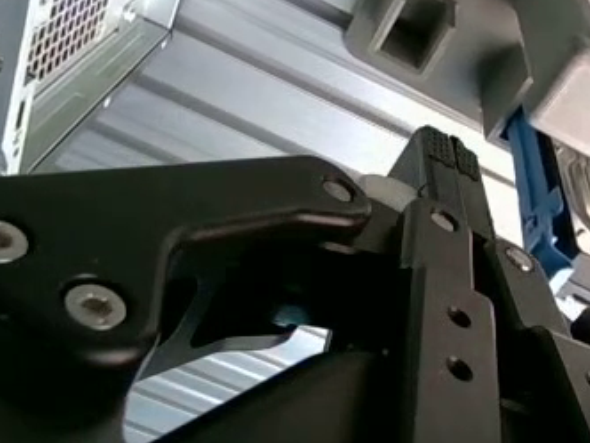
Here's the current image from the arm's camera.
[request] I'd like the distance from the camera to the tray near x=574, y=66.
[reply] 20 cm
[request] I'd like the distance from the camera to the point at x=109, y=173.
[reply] 10 cm
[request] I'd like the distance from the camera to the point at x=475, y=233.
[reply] 13 cm
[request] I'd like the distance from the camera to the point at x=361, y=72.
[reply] 37 cm
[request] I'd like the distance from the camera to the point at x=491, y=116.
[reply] 33 cm
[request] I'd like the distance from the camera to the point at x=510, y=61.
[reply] 34 cm
